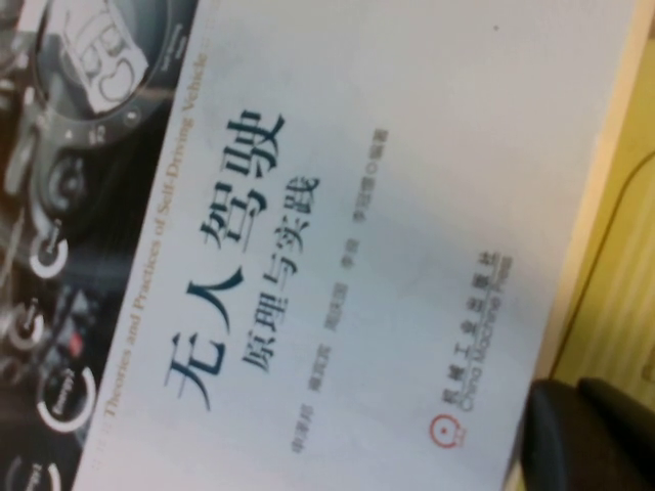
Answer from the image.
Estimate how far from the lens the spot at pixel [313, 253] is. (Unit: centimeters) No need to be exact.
Maybe 14 centimeters.
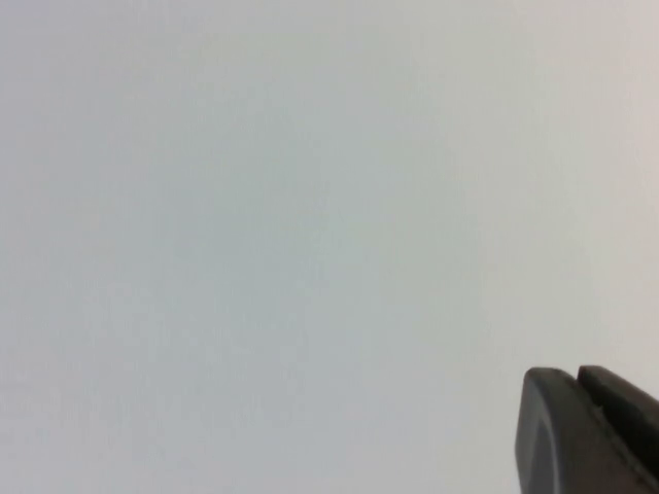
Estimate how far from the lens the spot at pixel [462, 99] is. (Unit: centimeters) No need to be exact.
Maybe 39 centimeters.
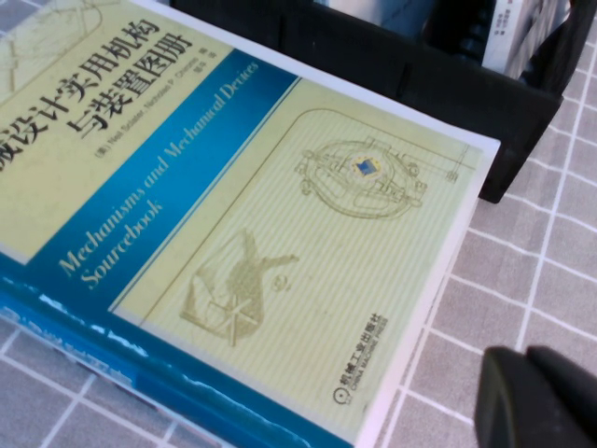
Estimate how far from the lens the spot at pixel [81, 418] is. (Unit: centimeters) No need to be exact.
Maybe 27 centimeters.
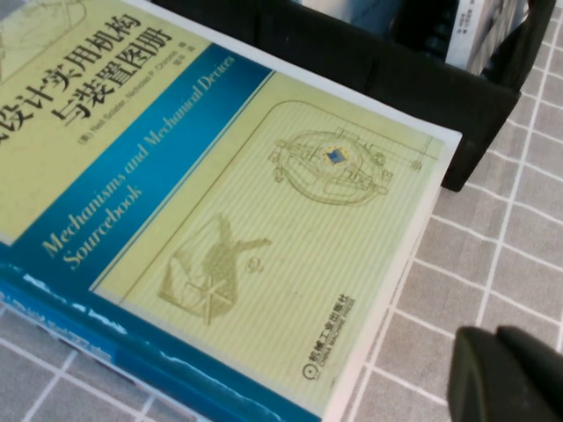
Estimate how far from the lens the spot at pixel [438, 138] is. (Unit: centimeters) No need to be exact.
Maybe 31 centimeters.
